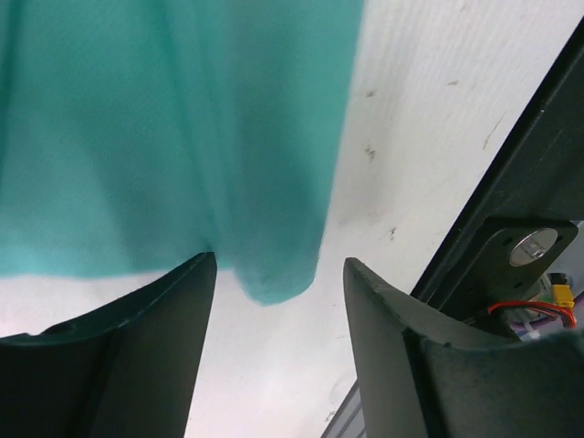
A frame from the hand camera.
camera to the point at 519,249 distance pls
I'd estimate 21.0 centimetres.

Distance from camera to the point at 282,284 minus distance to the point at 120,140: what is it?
The point at 282,284 is 6.9 centimetres farther back.

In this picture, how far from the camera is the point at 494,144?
It's roughly 15.7 centimetres from the lens.

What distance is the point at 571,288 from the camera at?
About 27.0 centimetres from the camera.

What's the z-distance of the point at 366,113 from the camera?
The camera is 13.1 centimetres from the point at 366,113.

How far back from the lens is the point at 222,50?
Estimated at 10.4 centimetres.

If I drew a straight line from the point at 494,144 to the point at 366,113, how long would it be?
Somewhere around 6.8 centimetres.

